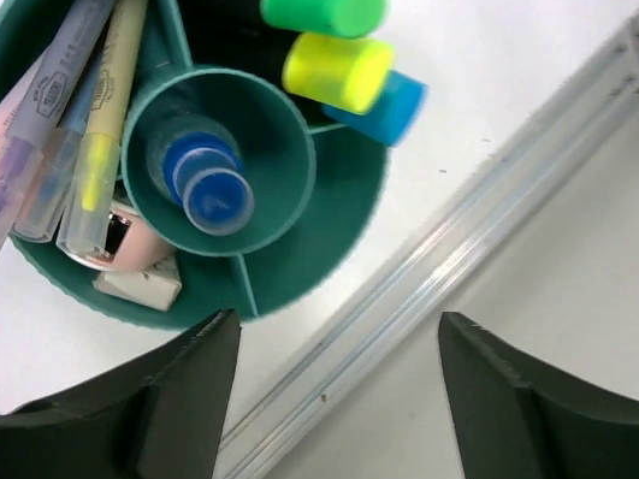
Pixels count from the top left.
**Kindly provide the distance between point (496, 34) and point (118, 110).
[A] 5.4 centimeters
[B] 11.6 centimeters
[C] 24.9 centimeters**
C

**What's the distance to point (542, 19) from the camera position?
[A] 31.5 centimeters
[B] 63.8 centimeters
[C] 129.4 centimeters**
A

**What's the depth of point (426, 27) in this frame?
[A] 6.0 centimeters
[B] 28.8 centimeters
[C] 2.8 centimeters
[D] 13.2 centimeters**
B

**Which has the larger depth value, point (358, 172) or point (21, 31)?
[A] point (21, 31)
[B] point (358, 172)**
B

